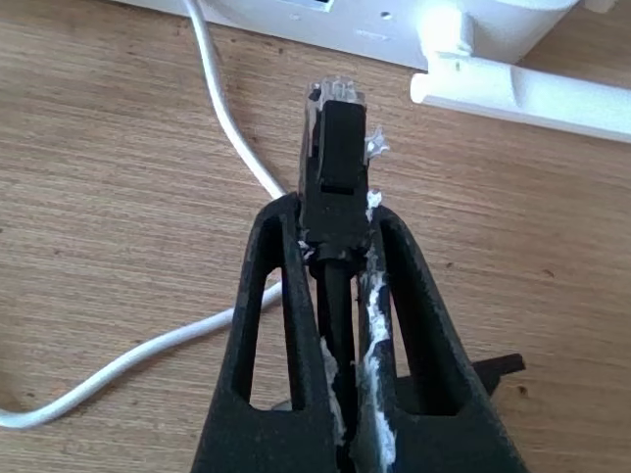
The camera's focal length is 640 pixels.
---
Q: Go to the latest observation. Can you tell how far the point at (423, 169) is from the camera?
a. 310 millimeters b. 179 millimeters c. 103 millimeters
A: b. 179 millimeters
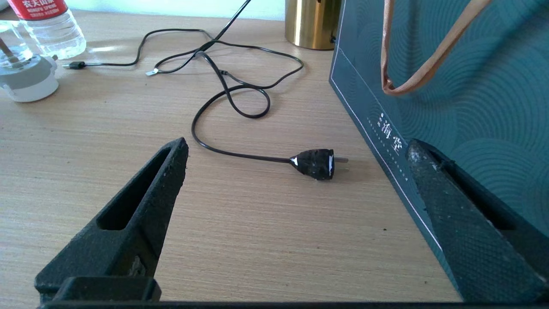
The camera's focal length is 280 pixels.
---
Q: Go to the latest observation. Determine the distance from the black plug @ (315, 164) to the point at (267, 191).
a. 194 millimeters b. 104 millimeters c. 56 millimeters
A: c. 56 millimeters
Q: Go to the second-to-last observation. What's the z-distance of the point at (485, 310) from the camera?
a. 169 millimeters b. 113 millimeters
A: a. 169 millimeters
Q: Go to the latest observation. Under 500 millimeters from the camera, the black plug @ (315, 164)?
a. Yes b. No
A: a. Yes
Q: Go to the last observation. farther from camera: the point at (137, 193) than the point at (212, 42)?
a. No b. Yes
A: a. No
